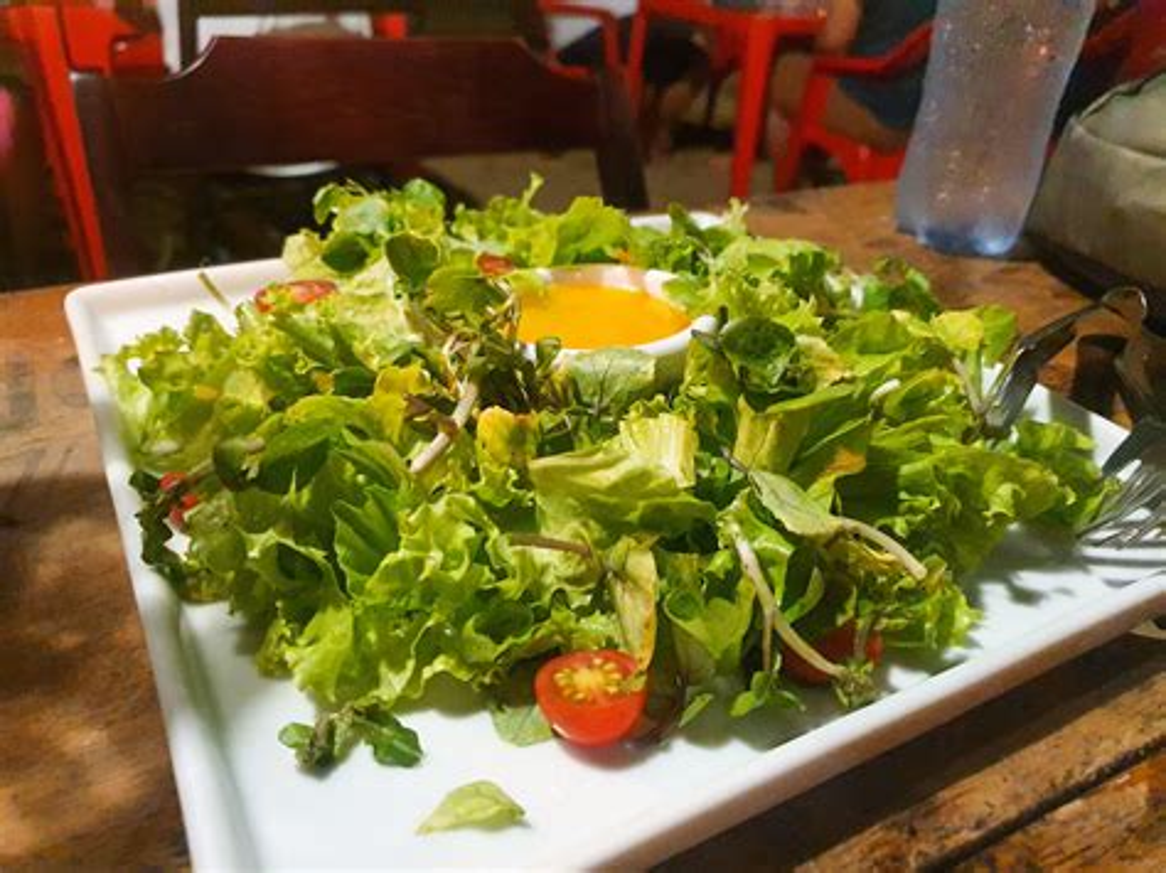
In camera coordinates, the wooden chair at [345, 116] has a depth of 1243 millimeters.
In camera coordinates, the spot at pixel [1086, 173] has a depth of 1117 millimeters.
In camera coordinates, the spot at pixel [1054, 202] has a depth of 1159 millimeters.
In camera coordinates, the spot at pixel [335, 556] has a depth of 724 millimeters.
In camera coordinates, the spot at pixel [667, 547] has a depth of 737 millimeters.
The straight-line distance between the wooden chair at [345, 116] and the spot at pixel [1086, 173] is 543 millimeters.
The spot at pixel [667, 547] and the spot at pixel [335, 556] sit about 148 millimeters from each other.
